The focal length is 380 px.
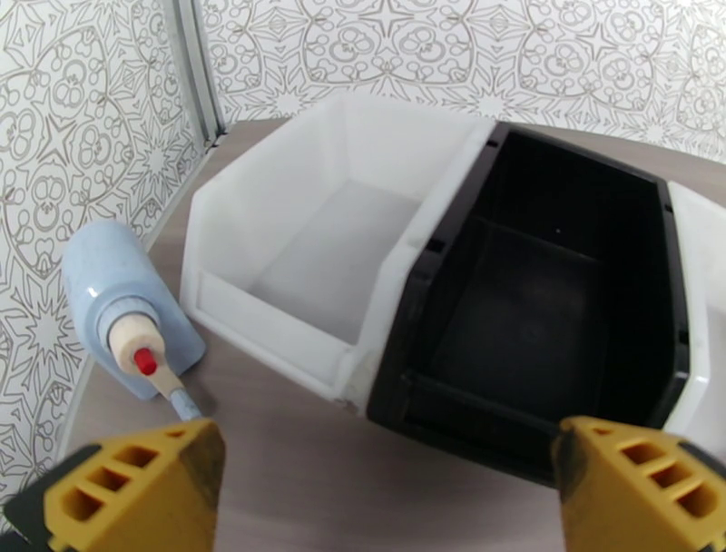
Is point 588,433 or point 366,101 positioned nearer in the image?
point 588,433

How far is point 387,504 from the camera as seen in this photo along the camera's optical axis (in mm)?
147

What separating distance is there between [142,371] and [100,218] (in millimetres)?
240

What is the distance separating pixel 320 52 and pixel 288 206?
0.781 feet

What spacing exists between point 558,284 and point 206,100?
43.8 cm

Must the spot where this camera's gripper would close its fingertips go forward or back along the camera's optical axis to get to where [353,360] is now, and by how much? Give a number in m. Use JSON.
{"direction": "forward", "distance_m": 0.059}

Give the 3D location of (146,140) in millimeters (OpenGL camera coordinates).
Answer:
(-255, 134, -334)

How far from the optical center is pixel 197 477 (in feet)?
0.244

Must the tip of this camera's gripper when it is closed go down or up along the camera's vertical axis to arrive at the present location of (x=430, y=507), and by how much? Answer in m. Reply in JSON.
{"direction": "down", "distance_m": 0.064}

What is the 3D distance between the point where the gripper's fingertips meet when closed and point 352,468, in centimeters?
8.7

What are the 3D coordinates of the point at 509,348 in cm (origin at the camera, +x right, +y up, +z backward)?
(7.3, -4.7, -20.1)

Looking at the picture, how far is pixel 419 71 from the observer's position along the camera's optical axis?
1.271 ft

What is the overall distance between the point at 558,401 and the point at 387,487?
0.100 m

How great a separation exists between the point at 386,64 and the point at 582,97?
241 mm

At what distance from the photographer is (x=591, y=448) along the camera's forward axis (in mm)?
71

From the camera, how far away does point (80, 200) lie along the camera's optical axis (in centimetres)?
24.7

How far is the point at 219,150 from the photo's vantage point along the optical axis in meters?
0.368

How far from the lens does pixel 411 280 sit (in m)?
0.137

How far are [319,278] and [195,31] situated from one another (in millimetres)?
345

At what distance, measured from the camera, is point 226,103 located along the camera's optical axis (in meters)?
0.428

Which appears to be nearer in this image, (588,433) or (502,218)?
(588,433)

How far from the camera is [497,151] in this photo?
195 mm

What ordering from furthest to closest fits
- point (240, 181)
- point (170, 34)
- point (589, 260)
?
point (170, 34) > point (589, 260) > point (240, 181)

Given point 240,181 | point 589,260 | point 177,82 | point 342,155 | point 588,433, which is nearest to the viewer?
point 588,433

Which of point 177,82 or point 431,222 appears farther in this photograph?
point 177,82

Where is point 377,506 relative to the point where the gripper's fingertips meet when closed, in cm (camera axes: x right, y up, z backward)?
(-0.4, -6.3, -5.7)

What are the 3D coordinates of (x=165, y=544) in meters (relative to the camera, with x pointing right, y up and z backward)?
(-0.048, -0.062, -0.053)
